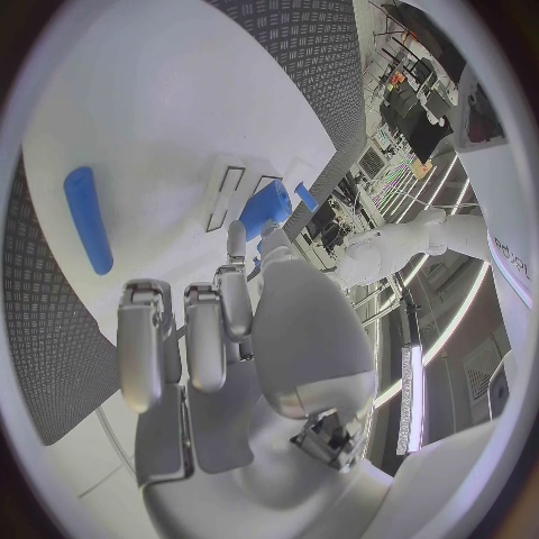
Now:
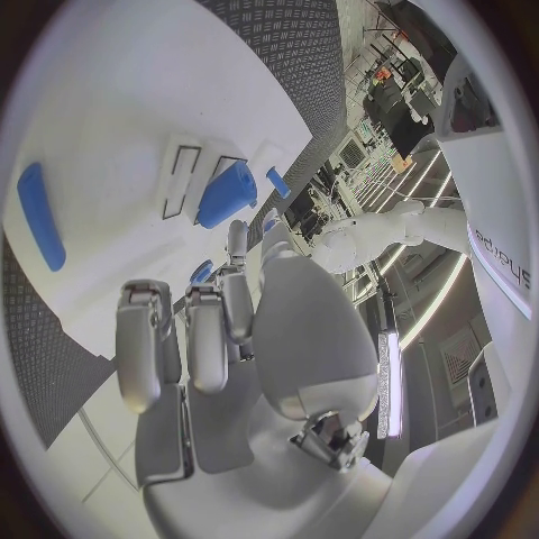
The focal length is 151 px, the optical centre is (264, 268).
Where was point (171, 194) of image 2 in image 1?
[215, 209]
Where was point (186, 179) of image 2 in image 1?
[230, 196]
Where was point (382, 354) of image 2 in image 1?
[405, 369]
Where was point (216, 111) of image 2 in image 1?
[256, 134]
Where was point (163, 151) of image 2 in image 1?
[210, 169]
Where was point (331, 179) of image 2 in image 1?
[353, 189]
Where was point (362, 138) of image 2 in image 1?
[380, 145]
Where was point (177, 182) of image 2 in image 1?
[221, 198]
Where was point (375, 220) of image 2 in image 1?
[399, 230]
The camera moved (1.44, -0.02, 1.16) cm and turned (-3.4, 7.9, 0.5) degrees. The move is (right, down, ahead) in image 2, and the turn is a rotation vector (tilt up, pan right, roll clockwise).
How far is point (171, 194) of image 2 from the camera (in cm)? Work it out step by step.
Same point in image 1: (215, 209)
Lens distortion: too large to triangulate
Depth by eye ~ 9.5 cm
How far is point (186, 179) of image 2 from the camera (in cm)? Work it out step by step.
Same point in image 1: (230, 196)
Lens distortion: too large to triangulate
Depth by eye ~ 9.7 cm
